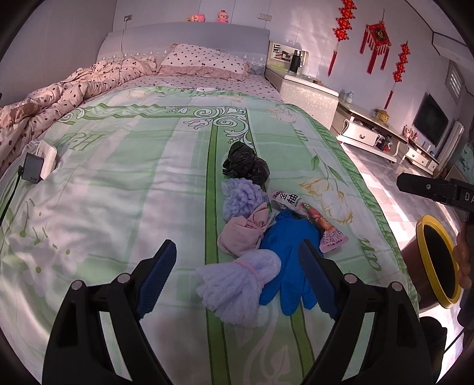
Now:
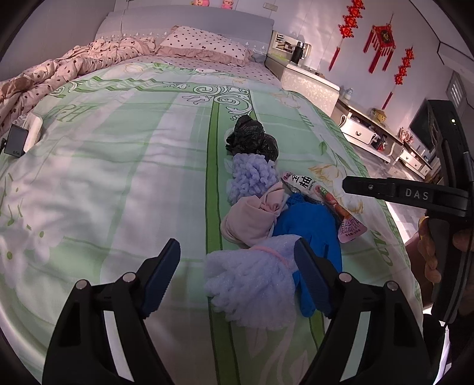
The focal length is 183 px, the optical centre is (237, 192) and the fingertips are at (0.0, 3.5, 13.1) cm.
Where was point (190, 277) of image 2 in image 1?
[191, 282]
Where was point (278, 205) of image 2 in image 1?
[263, 222]
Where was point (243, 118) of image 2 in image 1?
[235, 145]
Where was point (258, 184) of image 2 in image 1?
[247, 205]
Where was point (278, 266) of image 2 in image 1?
[249, 277]
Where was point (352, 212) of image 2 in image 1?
[339, 222]
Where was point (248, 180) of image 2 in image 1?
[239, 202]
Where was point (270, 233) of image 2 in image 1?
[257, 246]
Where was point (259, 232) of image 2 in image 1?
[246, 246]
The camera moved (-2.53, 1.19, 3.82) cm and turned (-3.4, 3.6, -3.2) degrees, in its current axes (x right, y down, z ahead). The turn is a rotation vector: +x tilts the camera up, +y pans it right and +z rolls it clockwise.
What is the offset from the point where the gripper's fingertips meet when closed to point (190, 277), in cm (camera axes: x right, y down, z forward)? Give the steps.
In image 1: (191, 282)
Lens distortion: too large to triangulate
Depth by eye ≈ 13.8 cm
Right of the camera ≈ -4.0 cm
Down from the camera ≈ 7.2 cm
Offset = (right, down, depth) - fingertips = (-4.0, 7.2, 13.8) - (0.0, 3.5, 13.1) = (-4.0, 3.7, 0.7) cm
Would closing now pinch that exact spot? no
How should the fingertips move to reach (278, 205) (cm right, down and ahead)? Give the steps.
In image 1: (263, 222)
Lens distortion: small
Without the rotation = (263, 222) rotated by (3.4, -3.6, 3.2) degrees = (250, 212)
Disparity in x = 250 - 278 = -28 px
Pixels from centre = 250 - 237 = 13 px
Depth = (focal length · move right - pixels from centre · move ahead) / disparity = (183 · (-2.53) - 13 · 3.82) / (-28) = (-462.99 - 49.66) / (-28) = -512.65 / (-28) = 18.3 cm
Right of the camera = (x - centre x) · depth / focal length = (278 - 237) · 18.3 / 183 = 4.1 cm
Down from the camera = (y - centre y) · depth / focal length = (205 - 192) · 18.3 / 183 = 1.3 cm
Offset = (right, down, depth) - fingertips = (4.1, 1.3, 18.3) - (0.0, 3.5, 13.1) = (4.1, -2.2, 5.2) cm
Would closing now pinch that exact spot? no
